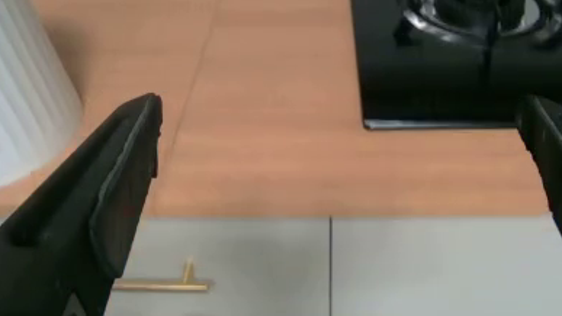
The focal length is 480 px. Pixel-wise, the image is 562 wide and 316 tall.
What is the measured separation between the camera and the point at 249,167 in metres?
0.45

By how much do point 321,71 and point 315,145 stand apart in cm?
12.1

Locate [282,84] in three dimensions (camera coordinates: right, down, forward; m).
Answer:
(0.002, -0.083, 0.533)

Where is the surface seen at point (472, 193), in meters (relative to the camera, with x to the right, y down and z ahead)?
(0.168, 0.031, 0.413)

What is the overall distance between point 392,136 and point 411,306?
0.746 feet

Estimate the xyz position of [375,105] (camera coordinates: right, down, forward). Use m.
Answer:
(0.100, -0.056, 0.497)

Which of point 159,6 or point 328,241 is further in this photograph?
point 159,6

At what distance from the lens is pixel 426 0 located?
62.7cm

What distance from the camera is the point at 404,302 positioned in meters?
0.56

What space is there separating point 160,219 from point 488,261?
31.6 centimetres

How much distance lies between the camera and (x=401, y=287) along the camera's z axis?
1.743ft

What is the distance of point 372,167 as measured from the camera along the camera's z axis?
44.2 cm

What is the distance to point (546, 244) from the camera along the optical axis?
439 millimetres

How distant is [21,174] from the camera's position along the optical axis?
0.46 m

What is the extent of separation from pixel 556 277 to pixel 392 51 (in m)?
0.31

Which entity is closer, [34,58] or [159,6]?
[34,58]

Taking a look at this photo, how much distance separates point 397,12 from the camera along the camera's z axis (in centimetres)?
62.6

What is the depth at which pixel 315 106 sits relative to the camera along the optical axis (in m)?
0.50

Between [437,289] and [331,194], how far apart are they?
20.1cm

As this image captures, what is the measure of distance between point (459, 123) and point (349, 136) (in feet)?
0.37
